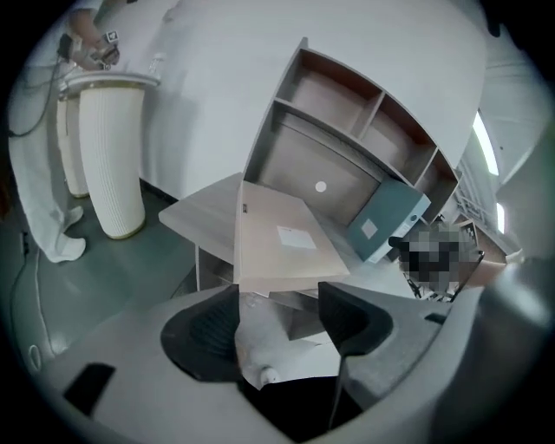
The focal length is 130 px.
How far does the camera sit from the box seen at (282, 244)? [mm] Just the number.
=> 244
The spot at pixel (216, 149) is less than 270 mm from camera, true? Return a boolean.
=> False
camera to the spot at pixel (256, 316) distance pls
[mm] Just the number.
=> 739
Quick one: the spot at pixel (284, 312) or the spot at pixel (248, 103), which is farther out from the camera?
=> spot at pixel (284, 312)
